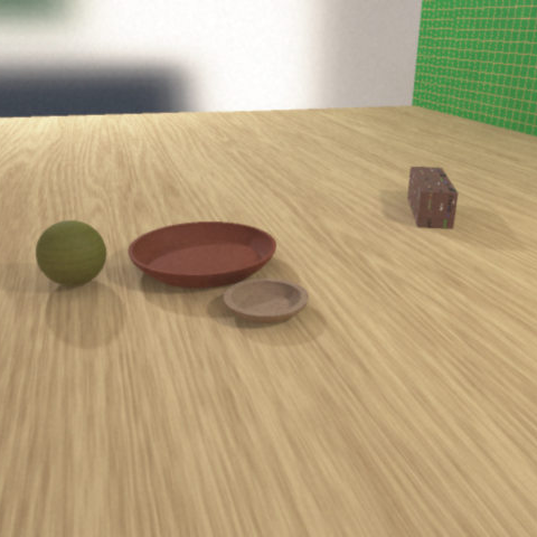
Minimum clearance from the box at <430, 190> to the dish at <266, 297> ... 7 in
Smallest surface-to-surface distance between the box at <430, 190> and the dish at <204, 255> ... 6 in
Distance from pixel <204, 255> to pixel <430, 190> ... 8 in
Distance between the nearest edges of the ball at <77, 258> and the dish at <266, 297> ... 3 in
